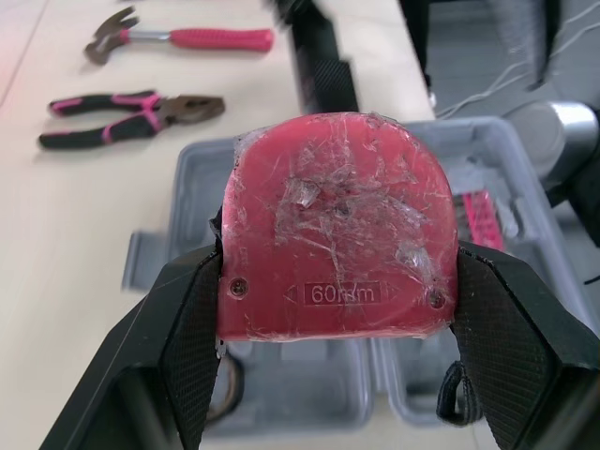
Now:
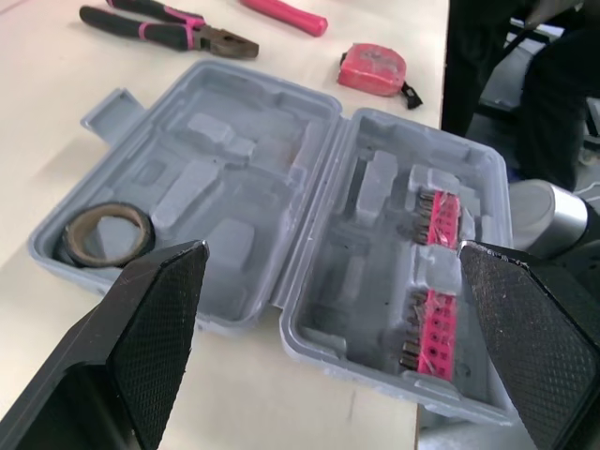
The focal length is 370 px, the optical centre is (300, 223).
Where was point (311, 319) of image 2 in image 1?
[411, 383]
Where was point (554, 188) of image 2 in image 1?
[555, 106]
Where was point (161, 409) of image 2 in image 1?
on the gripper
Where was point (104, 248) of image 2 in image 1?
hidden
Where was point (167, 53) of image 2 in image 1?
[139, 146]
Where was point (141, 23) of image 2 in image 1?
[103, 129]
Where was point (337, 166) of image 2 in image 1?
hidden
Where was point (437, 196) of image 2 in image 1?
[467, 201]
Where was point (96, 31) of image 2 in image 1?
[63, 153]
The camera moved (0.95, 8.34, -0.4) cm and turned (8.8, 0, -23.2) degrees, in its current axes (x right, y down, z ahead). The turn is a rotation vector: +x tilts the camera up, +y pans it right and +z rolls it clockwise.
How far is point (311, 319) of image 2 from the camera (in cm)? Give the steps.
Match in image 1: (411, 383)
Lens distortion: small
Corrected for the turn = (411, 383) rotated by (-8.8, 0, 23.2) degrees = (331, 490)
Parallax in y = 490 - 319 = 171 px
Pixels from centre = 490 - 223 = 267 px
Depth = (focal length · move down - pixels from centre · move ahead) / parallax = (370 · 8.34 - 267 · (-0.4)) / 171 = (3085.8 - (-106.8)) / 171 = 3192.6 / 171 = 18.7 cm
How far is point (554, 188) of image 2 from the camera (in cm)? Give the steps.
Match in image 1: (555, 106)
Lens distortion: small
Corrected for the turn = (555, 106) rotated by (-8.8, 0, 23.2) degrees = (565, 271)
Parallax in y = 271 - 188 = 83 px
Pixels from centre = 271 - 223 = 48 px
Depth = (focal length · move down - pixels from centre · move ahead) / parallax = (370 · 8.34 - 48 · (-0.4)) / 83 = (3085.8 - (-19.2)) / 83 = 3105 / 83 = 37.4 cm
